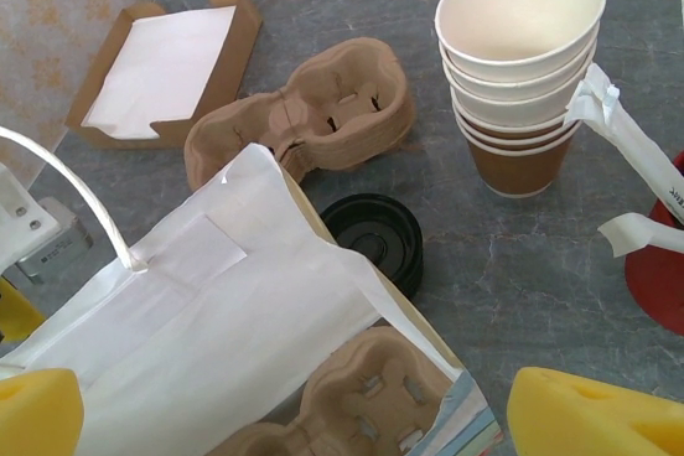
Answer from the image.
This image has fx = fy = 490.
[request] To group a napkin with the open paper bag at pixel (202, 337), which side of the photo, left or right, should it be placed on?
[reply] left
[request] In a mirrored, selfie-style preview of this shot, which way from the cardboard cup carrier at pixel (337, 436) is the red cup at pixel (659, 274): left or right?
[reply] left
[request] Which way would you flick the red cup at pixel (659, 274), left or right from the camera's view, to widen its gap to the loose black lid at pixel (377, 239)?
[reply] right
